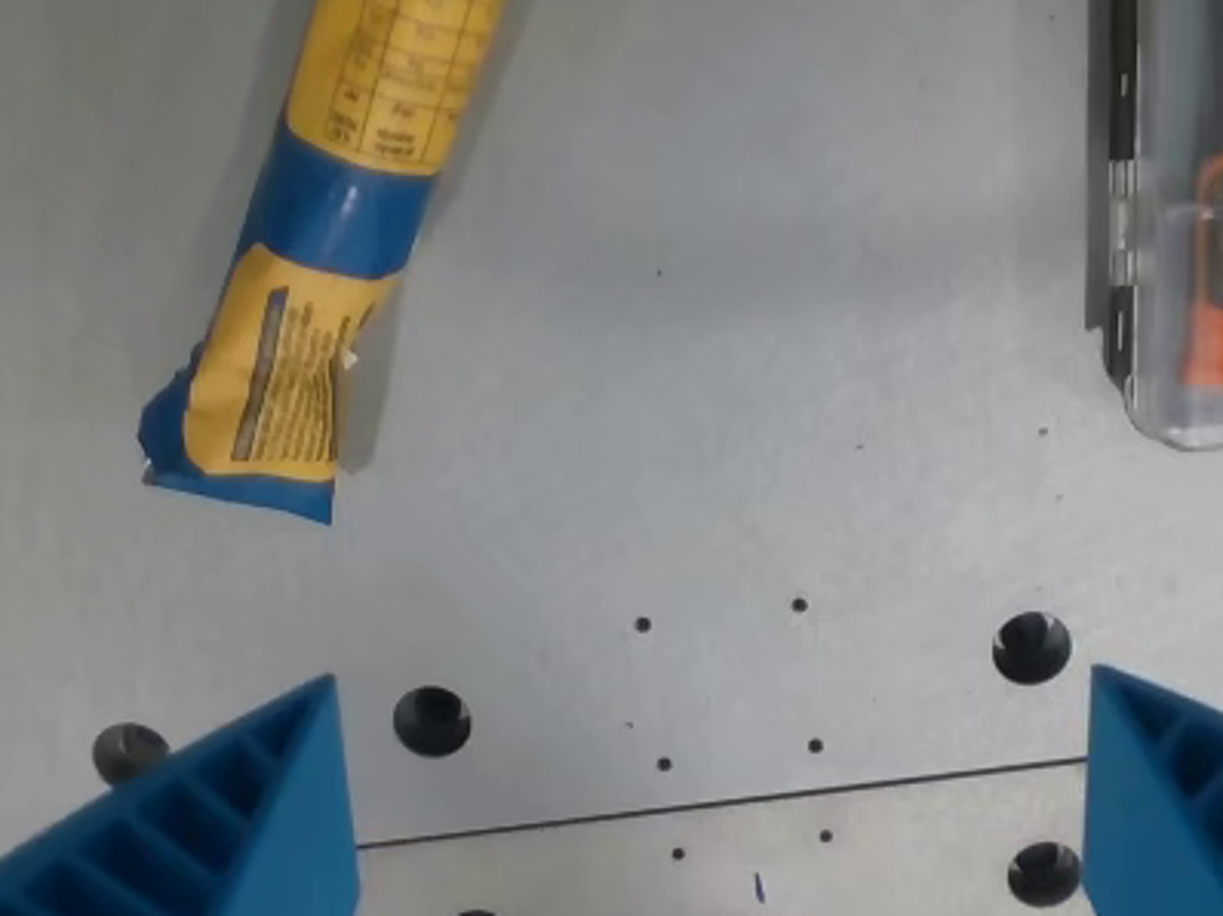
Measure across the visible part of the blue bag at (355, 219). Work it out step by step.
True span ≈ 3.2 cm
Endpoints: (255, 184), (417, 241)
Span in pixels = √((417 − 255)² + (241 − 184)²) = 172 px
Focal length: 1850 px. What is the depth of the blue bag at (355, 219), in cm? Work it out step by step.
Distance from the camera = focal length × true span / span in pixels = 1850 × 3.2 / 172 = 34.4 cm
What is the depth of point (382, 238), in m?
0.360
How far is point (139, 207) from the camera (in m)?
0.385
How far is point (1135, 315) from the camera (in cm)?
38.8
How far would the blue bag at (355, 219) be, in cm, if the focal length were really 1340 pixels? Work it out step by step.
Distance from the camera = focal length × true span / span in pixels = 1340 × 3.2 / 172 = 24.9 cm
